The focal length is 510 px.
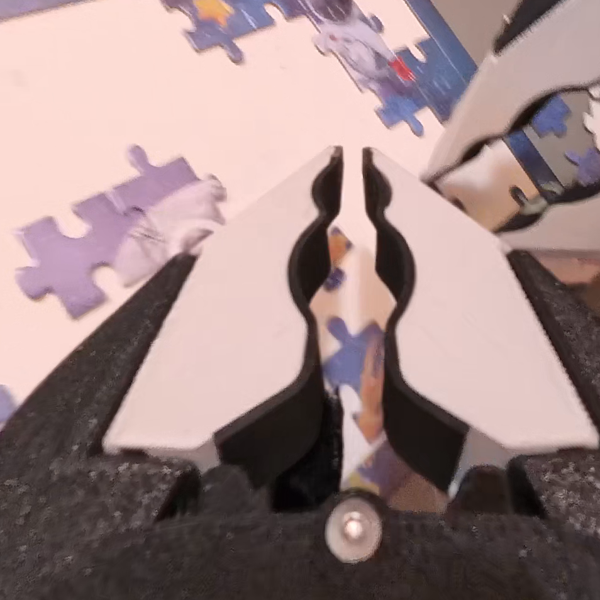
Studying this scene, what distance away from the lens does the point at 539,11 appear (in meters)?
0.125

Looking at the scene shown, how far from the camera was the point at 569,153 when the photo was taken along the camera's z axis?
0.770 ft

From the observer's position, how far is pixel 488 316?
80 millimetres

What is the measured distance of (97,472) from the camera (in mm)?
69

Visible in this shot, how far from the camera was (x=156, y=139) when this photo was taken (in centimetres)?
17.5

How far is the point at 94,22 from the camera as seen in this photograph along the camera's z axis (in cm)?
17.5

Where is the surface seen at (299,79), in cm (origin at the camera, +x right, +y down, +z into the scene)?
(0.1, -9.2, 19.6)

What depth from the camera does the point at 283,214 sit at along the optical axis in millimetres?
104

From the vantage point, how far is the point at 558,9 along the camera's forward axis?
0.395 ft

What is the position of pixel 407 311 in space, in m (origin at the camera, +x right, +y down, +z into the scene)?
(0.018, 0.001, 0.083)

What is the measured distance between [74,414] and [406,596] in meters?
0.047

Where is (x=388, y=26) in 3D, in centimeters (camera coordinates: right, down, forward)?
(4.2, -13.0, 21.5)

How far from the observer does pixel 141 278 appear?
167 mm
